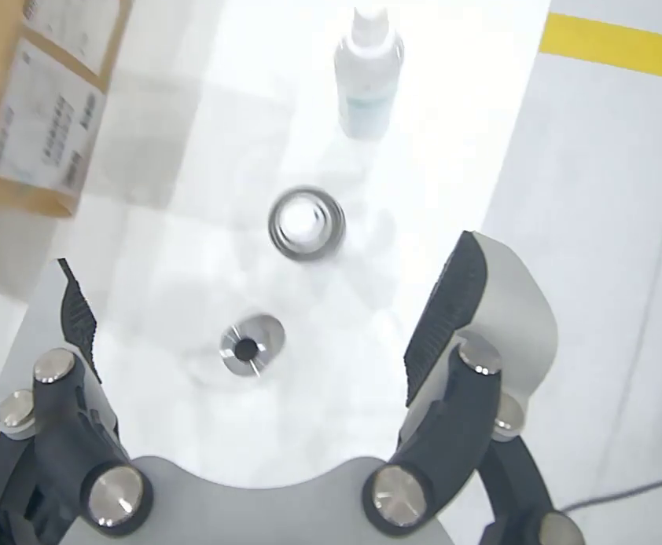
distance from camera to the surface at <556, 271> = 0.855 metres
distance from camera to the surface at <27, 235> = 0.323 metres
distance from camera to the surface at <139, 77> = 0.305 metres
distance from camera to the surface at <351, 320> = 0.305 metres
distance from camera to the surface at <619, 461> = 0.856 metres
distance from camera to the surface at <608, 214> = 0.844 metres
